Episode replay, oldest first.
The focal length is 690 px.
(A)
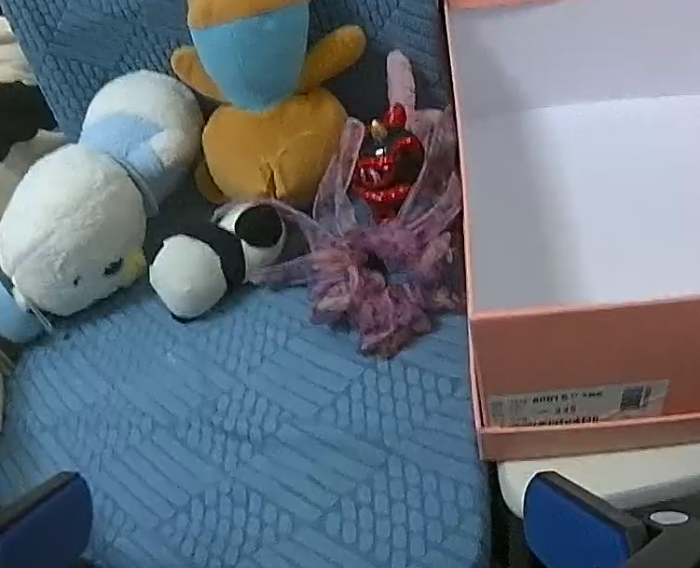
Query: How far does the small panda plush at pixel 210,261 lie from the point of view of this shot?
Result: 47.2 centimetres
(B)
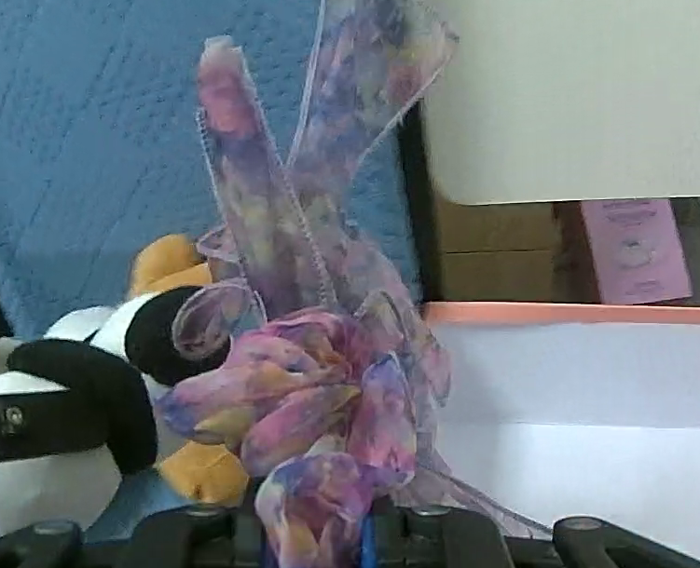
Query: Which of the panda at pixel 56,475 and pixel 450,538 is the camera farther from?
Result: the panda at pixel 56,475
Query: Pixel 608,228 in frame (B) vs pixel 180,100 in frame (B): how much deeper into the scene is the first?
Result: 60.9 centimetres
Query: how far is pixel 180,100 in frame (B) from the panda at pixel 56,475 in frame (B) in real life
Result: 27.5 centimetres
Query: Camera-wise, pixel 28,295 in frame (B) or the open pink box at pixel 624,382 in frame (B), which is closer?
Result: the open pink box at pixel 624,382 in frame (B)
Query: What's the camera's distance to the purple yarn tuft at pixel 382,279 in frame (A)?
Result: 44.5 centimetres
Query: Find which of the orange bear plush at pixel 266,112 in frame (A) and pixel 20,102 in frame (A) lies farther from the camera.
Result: pixel 20,102 in frame (A)
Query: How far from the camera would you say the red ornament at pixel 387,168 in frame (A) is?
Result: 45.2 centimetres
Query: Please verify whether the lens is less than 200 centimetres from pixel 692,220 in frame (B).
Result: yes
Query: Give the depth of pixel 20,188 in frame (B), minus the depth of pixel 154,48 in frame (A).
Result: -7.1 centimetres
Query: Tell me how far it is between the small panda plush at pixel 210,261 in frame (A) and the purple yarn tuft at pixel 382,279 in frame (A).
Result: 12.3 centimetres
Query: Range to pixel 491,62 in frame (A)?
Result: 52.6 centimetres
